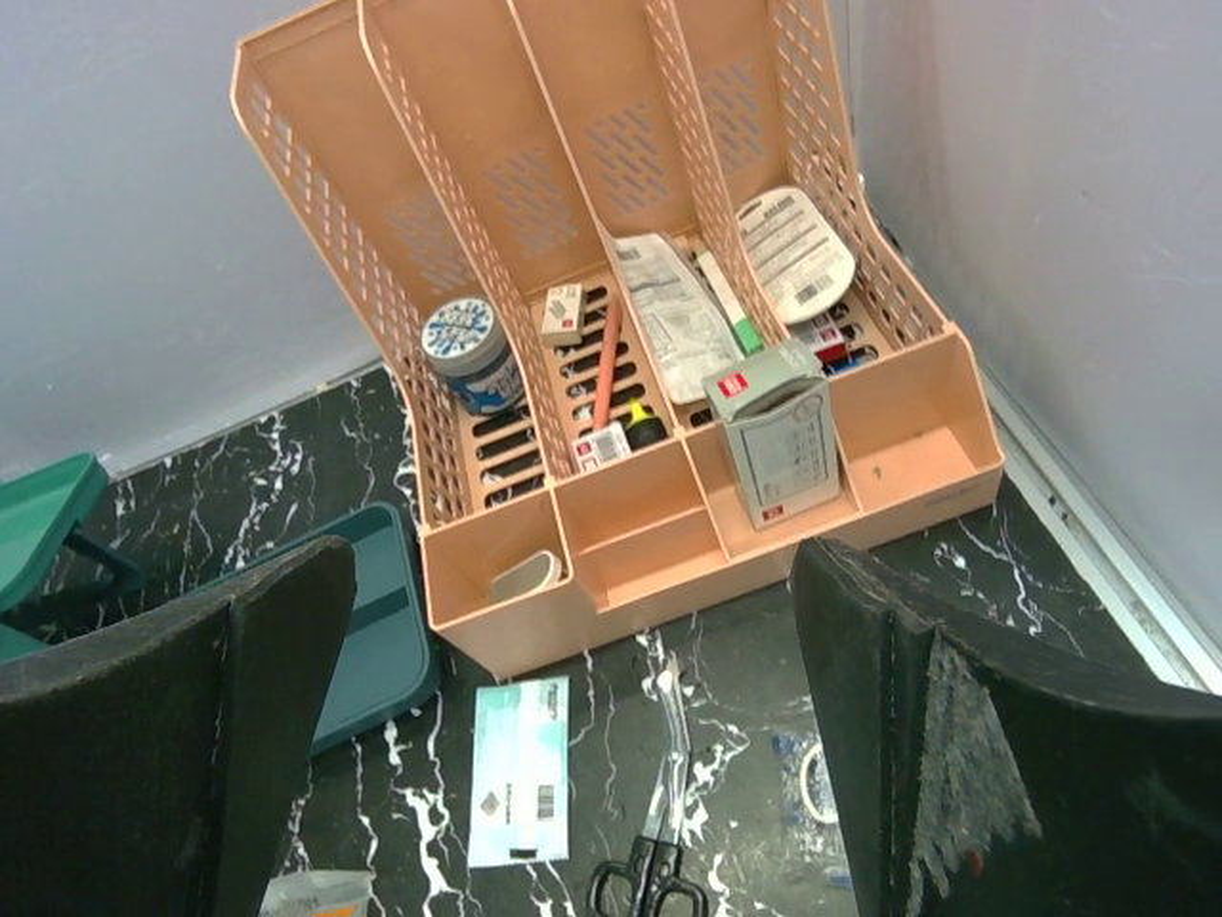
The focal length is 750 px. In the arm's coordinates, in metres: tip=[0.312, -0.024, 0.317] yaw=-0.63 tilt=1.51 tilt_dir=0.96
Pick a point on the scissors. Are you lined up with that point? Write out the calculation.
Scissors: at (652, 870)
Where the gripper would land if it went straight down: (772, 827)
Error right in the image ≈ -0.064 m
Error up in the image ≈ -0.017 m
Image right, in the arm's axes = (cos(yaw), sin(yaw)) = (cos(-0.63), sin(-0.63)) = (0.808, -0.589)
Image up, in the arm's axes = (-sin(yaw), cos(yaw)) = (0.589, 0.808)
Move = error right × image right + error up × image up = -0.064 × (0.808, -0.589) + (-0.017) × (0.589, 0.808) = (-0.062, 0.024) m
Target = tip + move = (0.312, -0.024) + (-0.062, 0.024) = (0.250, 0.000) m
Distance to move = √((-0.062)² + 0.024²) = 0.066 m
Lined up (within 0.02 m)? 0.066 ≥ 0.02, so no
